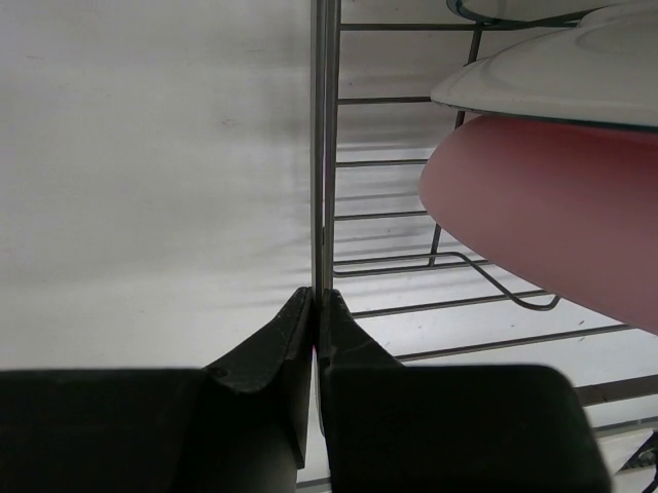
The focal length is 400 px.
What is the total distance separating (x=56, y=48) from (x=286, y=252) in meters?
0.148

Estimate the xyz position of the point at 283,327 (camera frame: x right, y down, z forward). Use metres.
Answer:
(-0.012, 0.019, 0.103)

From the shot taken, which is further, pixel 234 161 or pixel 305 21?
pixel 234 161

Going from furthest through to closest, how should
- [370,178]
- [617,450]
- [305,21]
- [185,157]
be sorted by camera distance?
[617,450] > [370,178] > [185,157] > [305,21]

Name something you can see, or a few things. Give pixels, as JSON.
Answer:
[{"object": "pink plate", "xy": [555, 226]}, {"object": "dish rack", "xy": [324, 154]}]

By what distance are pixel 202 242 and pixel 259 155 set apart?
6.5 centimetres

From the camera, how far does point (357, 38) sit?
0.608ft

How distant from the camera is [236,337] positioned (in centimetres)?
28.9

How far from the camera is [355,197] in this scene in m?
0.237

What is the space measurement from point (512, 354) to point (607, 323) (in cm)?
9.2

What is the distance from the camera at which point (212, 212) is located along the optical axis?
0.741 feet

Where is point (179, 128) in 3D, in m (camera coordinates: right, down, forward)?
(-0.075, -0.060, 0.196)

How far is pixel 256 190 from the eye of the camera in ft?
0.732

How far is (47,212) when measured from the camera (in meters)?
0.208

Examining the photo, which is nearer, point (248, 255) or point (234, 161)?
point (234, 161)

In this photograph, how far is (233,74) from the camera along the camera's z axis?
0.609 ft

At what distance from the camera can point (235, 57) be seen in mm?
181

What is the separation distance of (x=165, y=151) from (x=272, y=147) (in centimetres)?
5.4
